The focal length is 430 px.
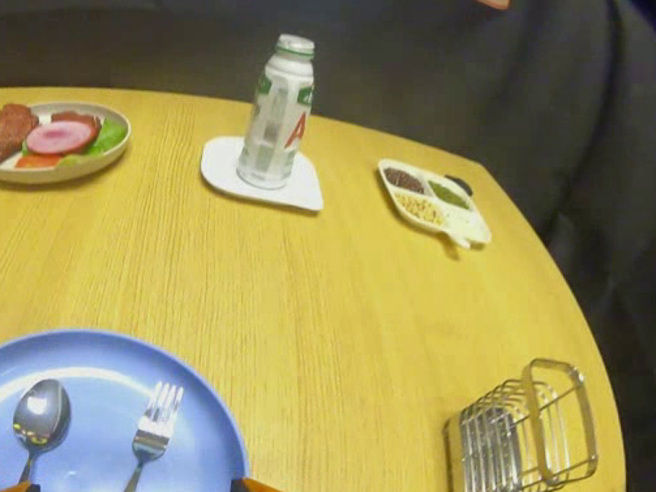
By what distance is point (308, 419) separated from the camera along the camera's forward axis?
0.902ft

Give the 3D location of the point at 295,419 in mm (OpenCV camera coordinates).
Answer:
(-16, 133, 271)

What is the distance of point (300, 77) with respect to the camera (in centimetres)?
37.4

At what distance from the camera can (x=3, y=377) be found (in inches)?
7.39

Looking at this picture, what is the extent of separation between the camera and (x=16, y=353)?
196 mm

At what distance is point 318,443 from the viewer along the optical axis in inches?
10.43

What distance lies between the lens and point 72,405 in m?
0.201

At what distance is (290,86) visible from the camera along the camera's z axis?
0.375 meters

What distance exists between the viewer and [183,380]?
0.236m

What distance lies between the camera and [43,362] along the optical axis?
0.679ft
